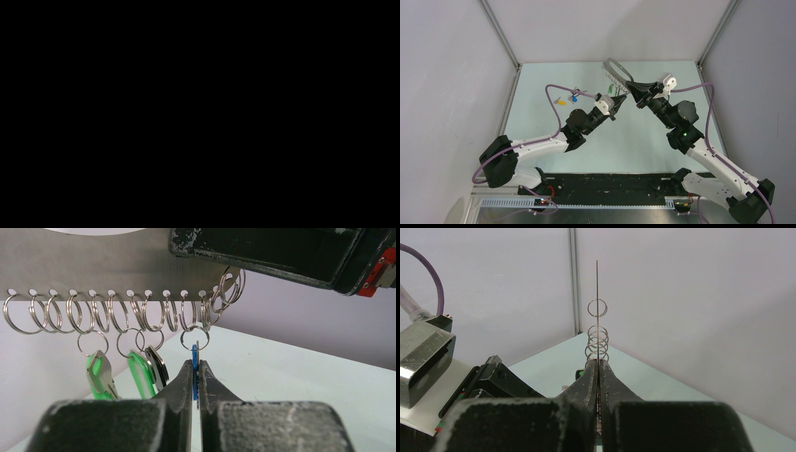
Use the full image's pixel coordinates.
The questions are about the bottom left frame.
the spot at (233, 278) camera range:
10.7 centimetres
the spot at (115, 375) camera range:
67.1 centimetres
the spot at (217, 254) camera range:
9.5 centimetres
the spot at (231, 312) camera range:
83.0 centimetres
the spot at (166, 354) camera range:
73.1 centimetres
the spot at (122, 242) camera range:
9.7 centimetres
